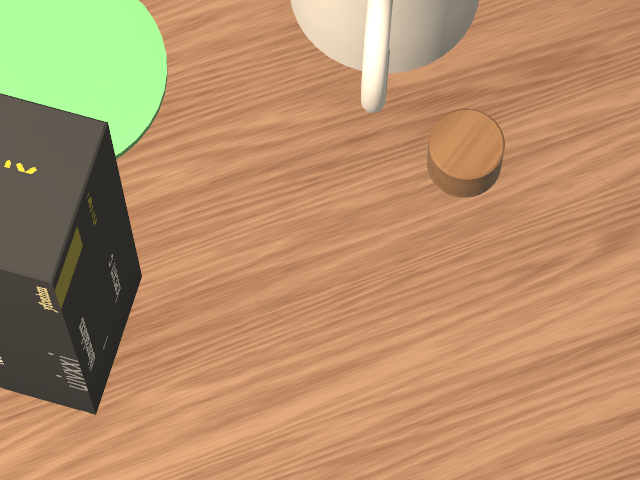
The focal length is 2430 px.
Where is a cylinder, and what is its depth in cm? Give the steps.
Location: (465, 153)
Edge pixels: (458, 196), (472, 109)
Size in the image = √((472 - 458)² + (196 - 109)²) = 88 px
Actual size ≈ 3.7 cm
Depth = focal length · actual size / size in the image = 2430 · 3.7 / 88 = 102.2 cm
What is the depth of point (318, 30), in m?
1.02
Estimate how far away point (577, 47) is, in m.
1.04
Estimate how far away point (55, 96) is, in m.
1.03
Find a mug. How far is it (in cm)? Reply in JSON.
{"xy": [380, 20], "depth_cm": 95.0}
